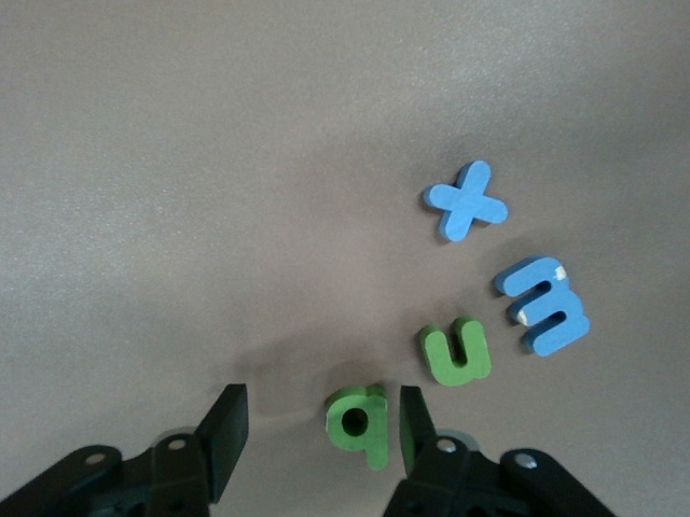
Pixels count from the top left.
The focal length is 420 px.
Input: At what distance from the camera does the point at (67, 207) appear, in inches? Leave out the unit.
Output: 5.8
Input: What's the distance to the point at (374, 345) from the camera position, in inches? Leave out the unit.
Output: 6.4
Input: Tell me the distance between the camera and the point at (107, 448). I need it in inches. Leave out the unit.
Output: 4.4
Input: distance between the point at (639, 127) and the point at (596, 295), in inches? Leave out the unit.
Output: 2.6
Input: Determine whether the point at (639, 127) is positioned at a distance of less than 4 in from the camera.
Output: no
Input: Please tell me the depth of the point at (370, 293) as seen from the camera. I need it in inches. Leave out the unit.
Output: 6.3
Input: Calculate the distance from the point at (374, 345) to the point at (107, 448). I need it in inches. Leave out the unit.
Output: 3.6
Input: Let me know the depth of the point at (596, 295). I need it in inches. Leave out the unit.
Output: 6.5
